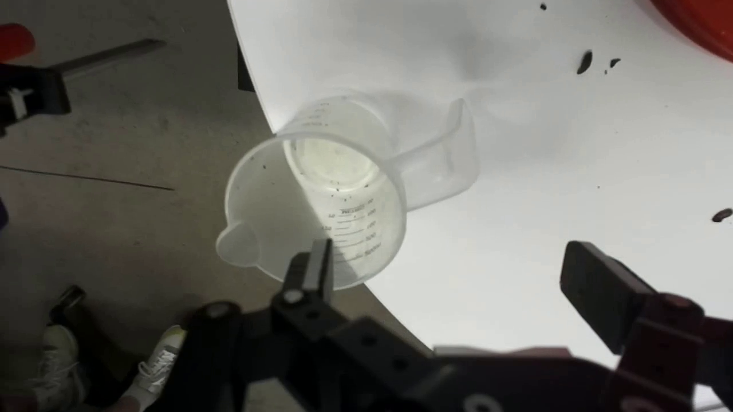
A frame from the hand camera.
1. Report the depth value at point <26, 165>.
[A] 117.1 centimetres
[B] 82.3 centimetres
A
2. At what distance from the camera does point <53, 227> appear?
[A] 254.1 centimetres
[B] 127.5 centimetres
B
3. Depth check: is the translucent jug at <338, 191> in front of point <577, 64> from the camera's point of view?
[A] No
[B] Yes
A
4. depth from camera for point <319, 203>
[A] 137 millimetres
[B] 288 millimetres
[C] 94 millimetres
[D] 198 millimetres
B
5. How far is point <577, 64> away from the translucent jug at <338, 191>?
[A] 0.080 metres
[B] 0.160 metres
B
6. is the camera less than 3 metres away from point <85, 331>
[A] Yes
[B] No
A
